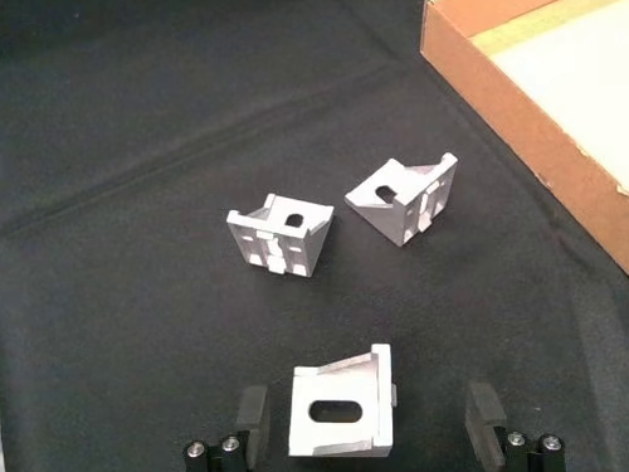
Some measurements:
The surface at (179, 174) and the surface at (312, 212) sit about 8 centimetres from each other.
The surface at (352, 242) and the surface at (30, 345) sit about 16 centimetres from each other.
The surface at (623, 24) and the surface at (77, 415) sit about 38 centimetres from each other.
